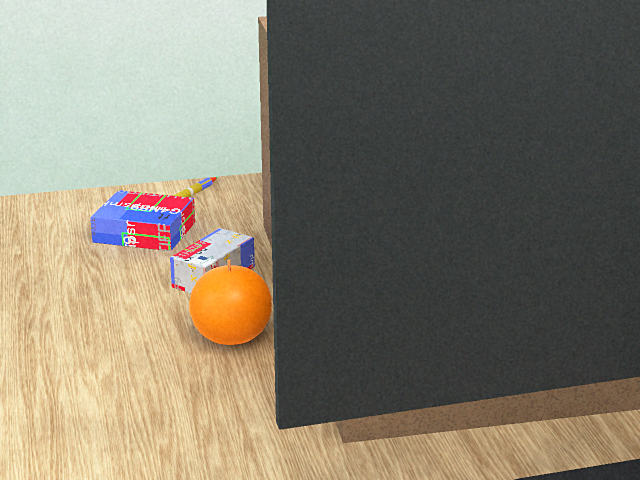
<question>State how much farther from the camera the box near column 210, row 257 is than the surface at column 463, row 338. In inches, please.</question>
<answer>17.3 inches</answer>
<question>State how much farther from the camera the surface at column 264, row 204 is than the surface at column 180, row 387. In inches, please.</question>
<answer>10.3 inches</answer>
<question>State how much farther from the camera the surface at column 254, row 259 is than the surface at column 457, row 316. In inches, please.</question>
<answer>19.6 inches</answer>
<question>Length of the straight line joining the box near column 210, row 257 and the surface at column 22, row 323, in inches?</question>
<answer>7.0 inches</answer>
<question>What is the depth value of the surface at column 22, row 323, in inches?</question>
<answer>43.3 inches</answer>
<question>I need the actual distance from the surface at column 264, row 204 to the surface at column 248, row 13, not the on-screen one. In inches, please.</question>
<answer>18.1 inches</answer>
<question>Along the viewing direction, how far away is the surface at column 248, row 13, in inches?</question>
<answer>64.6 inches</answer>
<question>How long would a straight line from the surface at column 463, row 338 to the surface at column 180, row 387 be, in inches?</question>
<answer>14.2 inches</answer>
